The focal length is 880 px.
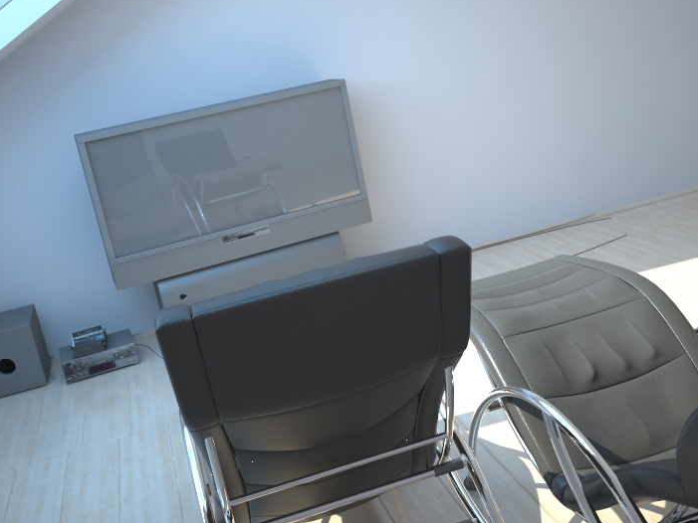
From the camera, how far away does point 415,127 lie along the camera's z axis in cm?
621

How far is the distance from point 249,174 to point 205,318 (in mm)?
3672

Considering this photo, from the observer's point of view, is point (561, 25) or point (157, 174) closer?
point (157, 174)

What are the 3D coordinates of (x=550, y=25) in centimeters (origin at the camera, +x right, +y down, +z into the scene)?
(145, -170, 630)

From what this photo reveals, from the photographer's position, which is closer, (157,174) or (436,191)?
(157,174)

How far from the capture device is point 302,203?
5.67m

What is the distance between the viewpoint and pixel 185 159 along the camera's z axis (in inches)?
212

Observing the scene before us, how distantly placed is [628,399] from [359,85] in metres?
3.70

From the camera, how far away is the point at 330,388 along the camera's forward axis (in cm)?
214

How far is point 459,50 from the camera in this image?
20.2ft

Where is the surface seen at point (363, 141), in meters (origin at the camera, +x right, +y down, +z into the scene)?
(0.10, -0.84, 6.14)

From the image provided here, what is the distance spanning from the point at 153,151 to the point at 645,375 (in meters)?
3.39

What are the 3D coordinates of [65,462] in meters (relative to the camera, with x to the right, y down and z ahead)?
(-1.38, 0.98, 4.34)

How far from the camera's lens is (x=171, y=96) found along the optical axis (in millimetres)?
5752

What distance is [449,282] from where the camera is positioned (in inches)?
81.7

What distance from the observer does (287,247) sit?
5700mm

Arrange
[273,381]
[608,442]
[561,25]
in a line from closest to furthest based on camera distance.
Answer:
1. [273,381]
2. [608,442]
3. [561,25]

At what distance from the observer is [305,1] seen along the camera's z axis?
19.1 feet

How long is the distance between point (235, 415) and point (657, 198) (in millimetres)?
5479

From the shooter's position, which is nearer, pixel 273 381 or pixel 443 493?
pixel 273 381

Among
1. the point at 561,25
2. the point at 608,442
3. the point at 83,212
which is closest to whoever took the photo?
the point at 608,442

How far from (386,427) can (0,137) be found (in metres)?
4.04

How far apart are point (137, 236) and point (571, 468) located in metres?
3.58
